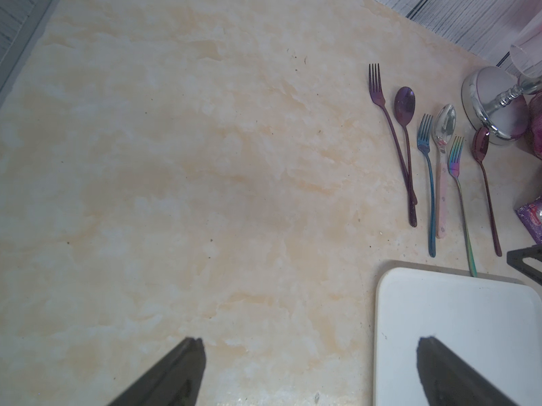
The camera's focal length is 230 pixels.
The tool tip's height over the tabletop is 15.6cm.
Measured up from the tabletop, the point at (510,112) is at 2.1cm.
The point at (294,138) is 0.0cm above the tabletop.
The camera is 25.5cm above the tabletop.
